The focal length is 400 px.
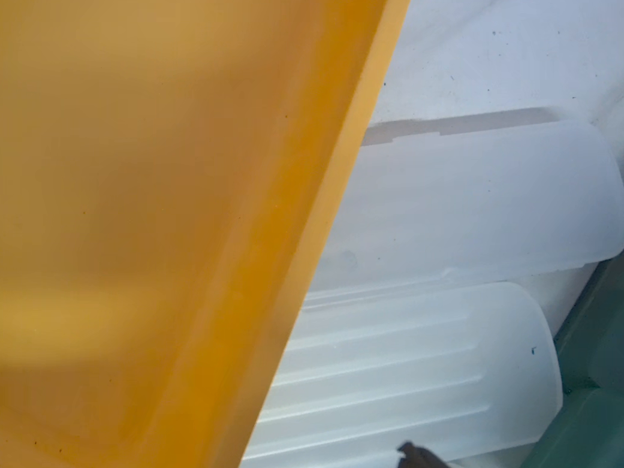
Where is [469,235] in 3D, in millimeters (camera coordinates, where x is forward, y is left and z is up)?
(250, -81, -1)

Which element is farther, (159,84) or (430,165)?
(430,165)

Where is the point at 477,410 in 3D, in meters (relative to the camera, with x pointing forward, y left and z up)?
(0.242, -0.083, -0.088)

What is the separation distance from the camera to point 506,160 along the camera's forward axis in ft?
0.87

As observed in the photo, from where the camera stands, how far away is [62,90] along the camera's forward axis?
0.19m

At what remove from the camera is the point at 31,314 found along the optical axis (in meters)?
0.17

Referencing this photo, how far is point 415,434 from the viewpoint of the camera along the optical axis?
8.99 inches

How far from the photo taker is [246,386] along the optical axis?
119 millimetres

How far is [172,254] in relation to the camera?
0.652 feet

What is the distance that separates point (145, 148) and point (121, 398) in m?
0.12

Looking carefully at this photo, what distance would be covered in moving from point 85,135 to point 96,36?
5.2cm

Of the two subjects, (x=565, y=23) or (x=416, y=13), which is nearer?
(x=416, y=13)

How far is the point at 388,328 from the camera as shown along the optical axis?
22.6 cm

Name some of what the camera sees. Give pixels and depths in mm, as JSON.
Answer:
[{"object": "yellow storage box", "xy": [12, 168], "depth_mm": 176}]

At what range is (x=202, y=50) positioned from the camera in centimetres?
21.9

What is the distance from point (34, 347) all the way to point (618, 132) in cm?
34.9

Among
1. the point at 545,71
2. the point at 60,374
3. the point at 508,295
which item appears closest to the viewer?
the point at 60,374

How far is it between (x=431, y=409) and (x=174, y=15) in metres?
0.24
